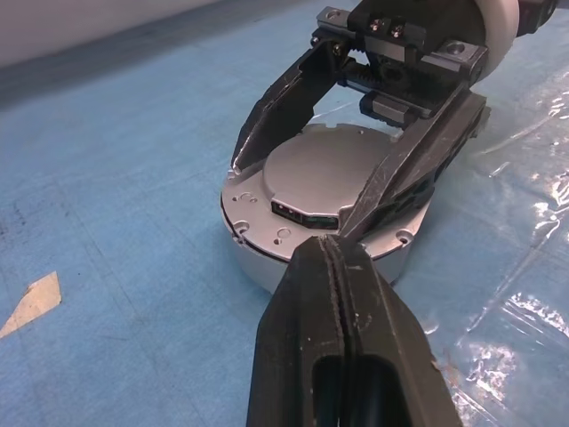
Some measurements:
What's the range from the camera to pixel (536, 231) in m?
0.171
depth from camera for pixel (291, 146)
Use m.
0.160
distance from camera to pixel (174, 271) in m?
0.176
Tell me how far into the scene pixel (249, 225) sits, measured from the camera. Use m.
0.142
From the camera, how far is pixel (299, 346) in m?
0.061
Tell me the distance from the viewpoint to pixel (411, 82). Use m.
0.150
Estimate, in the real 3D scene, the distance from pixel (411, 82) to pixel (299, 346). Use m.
0.131
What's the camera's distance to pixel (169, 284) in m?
0.171
